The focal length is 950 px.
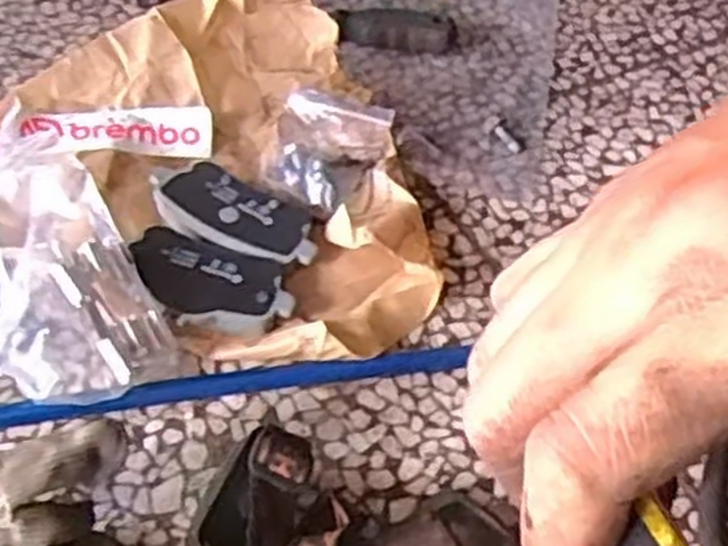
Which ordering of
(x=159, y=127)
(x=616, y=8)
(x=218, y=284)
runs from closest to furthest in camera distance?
1. (x=218, y=284)
2. (x=159, y=127)
3. (x=616, y=8)

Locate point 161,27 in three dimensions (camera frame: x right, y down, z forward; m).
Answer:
(-0.129, -0.156, 0.602)

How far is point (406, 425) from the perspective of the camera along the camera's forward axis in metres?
0.499

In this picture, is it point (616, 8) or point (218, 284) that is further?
point (616, 8)

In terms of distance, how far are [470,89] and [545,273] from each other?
0.504 m

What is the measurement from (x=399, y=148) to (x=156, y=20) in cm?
17.5

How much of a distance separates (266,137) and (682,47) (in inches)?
13.59

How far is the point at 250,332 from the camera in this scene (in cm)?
51.2

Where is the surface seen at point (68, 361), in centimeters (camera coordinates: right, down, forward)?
(-15.6, 4.7, 49.8)

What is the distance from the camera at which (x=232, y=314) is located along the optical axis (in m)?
0.508

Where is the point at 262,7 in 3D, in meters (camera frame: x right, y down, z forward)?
(-0.066, -0.174, 0.622)

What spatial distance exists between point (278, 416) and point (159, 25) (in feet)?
0.882

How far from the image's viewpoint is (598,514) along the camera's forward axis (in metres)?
0.158

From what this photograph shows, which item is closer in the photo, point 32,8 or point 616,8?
point 32,8

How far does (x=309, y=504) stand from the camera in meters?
0.464

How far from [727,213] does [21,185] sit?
0.436 meters

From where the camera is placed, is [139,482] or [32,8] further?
[32,8]

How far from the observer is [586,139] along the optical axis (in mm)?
660

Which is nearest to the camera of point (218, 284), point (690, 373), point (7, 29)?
point (690, 373)

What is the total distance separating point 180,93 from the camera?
608 millimetres

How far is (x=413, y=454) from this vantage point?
489mm

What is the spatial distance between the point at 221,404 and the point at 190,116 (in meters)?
0.201

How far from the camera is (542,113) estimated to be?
67.2 centimetres
